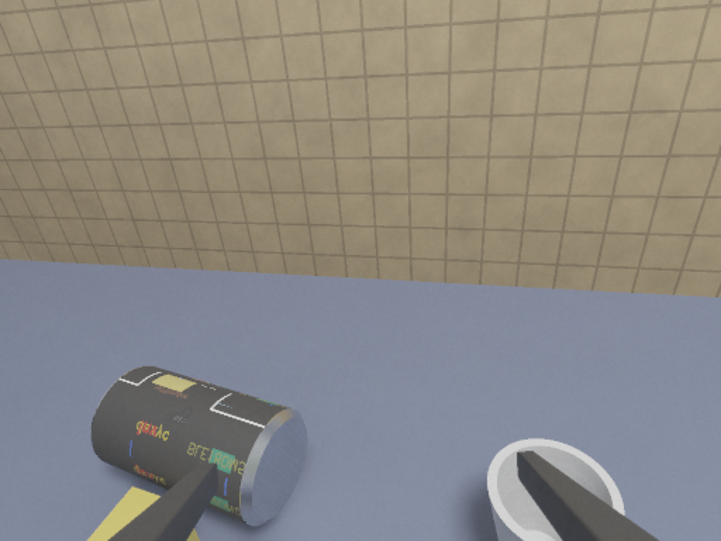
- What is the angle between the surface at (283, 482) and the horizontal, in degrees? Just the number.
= 90
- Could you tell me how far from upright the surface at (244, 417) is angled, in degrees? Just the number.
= 87
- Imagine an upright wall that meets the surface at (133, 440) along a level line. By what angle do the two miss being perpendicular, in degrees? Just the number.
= 54
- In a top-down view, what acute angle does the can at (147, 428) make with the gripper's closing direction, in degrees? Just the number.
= 25
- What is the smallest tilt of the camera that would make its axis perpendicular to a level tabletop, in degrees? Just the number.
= 59
